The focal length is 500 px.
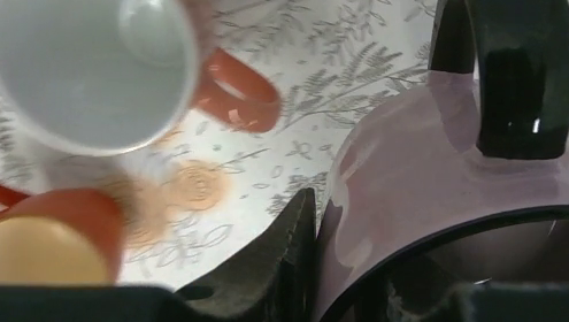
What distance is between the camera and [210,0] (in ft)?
0.779

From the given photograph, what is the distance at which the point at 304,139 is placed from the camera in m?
0.261

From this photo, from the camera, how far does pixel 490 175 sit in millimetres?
83

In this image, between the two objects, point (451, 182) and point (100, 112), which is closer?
point (451, 182)

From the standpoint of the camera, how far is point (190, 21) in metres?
0.156

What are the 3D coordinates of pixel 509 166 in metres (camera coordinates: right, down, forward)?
(0.040, 0.001, 0.084)

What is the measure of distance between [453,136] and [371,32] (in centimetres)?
15.1

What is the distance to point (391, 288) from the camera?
0.077m

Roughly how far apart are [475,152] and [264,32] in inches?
6.66

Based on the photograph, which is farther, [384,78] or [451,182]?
[384,78]

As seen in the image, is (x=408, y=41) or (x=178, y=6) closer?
(x=178, y=6)

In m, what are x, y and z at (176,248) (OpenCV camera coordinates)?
(-0.060, 0.049, 0.290)

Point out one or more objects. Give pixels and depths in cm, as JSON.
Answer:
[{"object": "small orange cup", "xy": [39, 231], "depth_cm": 22.8}, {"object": "black handle", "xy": [508, 53], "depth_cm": 7.6}, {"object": "pink mug", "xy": [91, 48], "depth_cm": 19.1}]

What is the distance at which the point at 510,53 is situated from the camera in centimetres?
7.6

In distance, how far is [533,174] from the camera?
81mm

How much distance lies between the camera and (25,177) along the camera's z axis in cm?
27.9

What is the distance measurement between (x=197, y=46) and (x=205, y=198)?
13.2 cm

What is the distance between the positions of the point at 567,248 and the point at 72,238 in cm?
19.6
